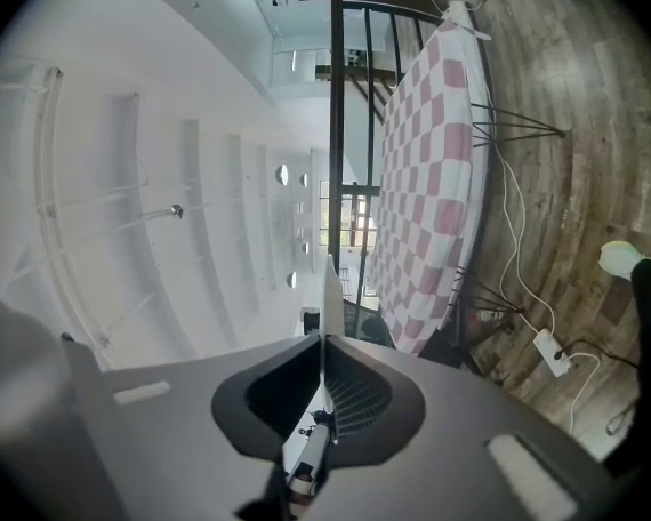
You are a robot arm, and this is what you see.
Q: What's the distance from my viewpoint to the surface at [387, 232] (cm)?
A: 81.2 cm.
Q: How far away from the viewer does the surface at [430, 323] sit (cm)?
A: Close to 50.5 cm.
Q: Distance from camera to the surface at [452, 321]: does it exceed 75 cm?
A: Yes
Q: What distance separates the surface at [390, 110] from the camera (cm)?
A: Approximately 65.3 cm.
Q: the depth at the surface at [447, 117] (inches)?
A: Its depth is about 11.4 in.
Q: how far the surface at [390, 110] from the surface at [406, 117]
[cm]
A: Close to 24.4 cm.
